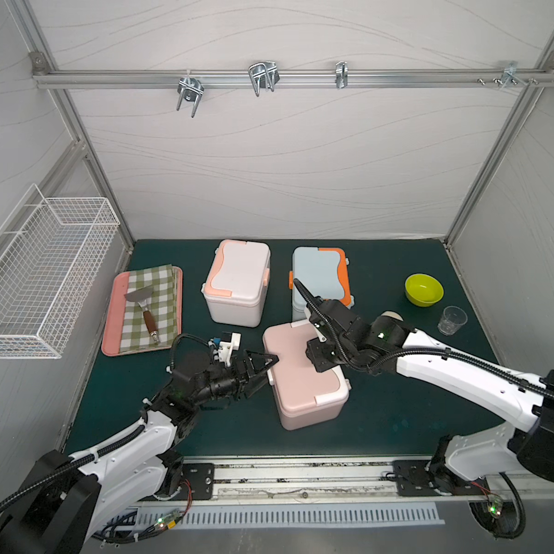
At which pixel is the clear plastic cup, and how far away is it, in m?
(453, 317), 0.997 m
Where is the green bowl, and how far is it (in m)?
(422, 290), 1.083 m
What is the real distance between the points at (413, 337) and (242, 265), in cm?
55.2
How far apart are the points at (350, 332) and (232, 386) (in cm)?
29.5
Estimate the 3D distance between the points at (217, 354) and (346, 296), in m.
0.364
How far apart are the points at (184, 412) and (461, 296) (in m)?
0.921
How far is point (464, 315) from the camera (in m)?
0.960
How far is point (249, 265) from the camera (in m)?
0.966
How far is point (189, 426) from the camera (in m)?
0.632
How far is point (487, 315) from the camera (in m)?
1.088
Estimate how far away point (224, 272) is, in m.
0.952
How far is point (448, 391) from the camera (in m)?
0.504
